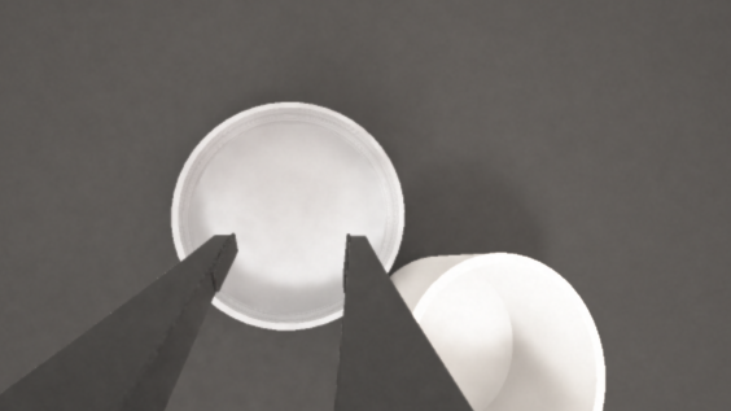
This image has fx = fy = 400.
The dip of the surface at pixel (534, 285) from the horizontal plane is 89 degrees.
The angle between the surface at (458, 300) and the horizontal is 0 degrees.
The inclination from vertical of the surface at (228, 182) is 90 degrees.
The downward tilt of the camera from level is 75 degrees.
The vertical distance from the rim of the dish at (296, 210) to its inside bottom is 17mm.
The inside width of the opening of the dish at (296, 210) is 91mm.
